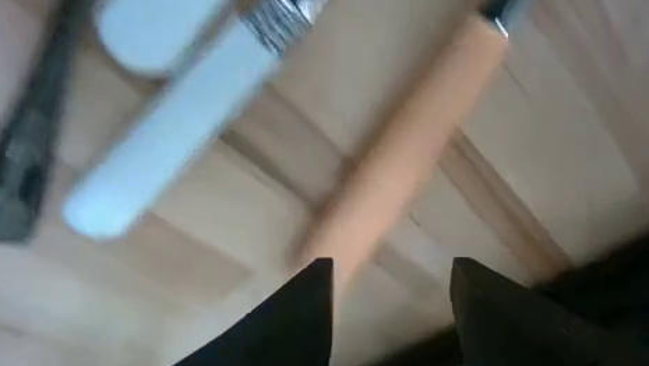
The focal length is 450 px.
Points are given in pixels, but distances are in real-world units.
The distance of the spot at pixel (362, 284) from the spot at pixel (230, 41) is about 99 mm.
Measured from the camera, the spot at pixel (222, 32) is 108 mm away.
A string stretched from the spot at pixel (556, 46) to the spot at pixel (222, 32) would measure 80 mm.
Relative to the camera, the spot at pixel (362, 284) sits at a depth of 168 mm.
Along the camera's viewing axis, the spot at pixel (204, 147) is 129 mm out.
